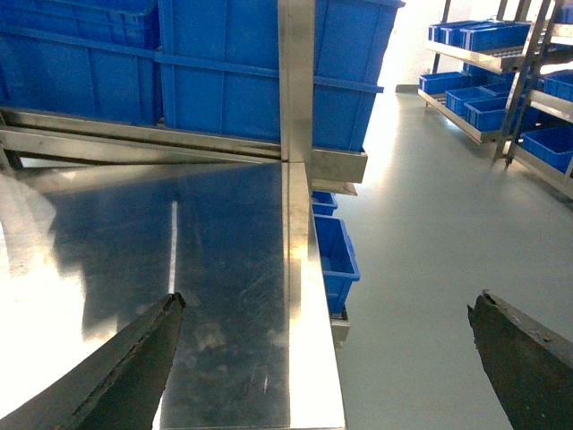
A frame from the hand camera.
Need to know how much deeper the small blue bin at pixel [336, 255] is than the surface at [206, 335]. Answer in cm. approximately 93.8 centimeters
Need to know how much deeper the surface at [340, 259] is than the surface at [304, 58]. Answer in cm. approximately 58.8 centimeters
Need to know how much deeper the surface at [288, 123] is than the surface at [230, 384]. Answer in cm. approximately 40.4 centimeters
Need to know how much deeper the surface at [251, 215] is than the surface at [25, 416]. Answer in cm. approximately 51.6 centimeters
